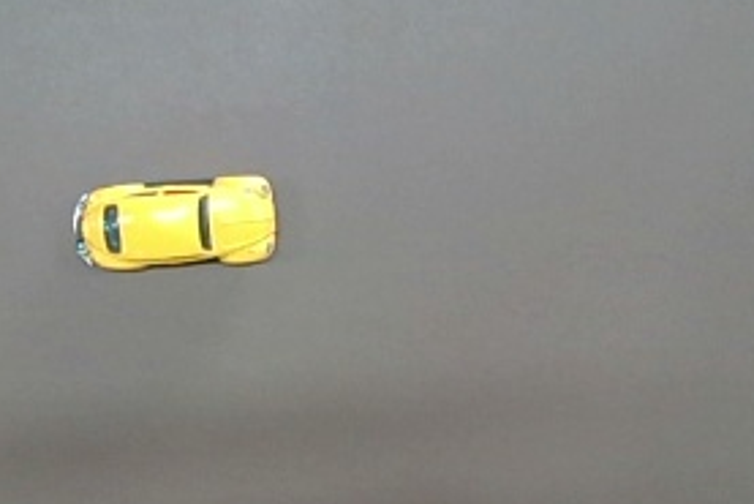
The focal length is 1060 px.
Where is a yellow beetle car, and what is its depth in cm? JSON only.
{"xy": [151, 222], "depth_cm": 56.6}
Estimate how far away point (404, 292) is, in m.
0.601
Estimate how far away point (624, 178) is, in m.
0.591
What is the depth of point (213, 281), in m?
0.601
